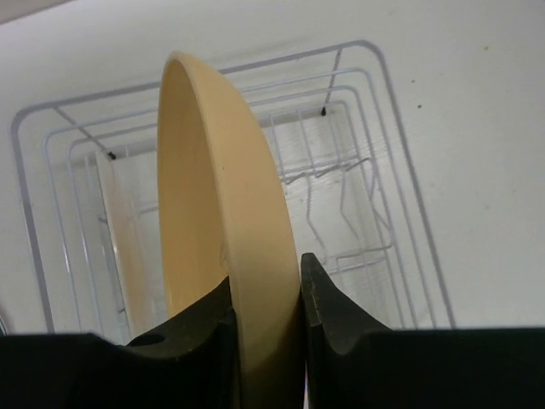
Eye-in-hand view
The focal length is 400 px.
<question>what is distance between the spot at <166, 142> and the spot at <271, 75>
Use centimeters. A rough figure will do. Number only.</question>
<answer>22</answer>
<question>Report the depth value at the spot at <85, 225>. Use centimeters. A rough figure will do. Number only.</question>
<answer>42</answer>
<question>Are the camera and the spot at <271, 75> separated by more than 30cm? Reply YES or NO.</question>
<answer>YES</answer>
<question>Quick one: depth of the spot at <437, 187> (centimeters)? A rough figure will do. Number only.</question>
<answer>43</answer>
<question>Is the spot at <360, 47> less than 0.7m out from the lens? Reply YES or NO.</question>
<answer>YES</answer>
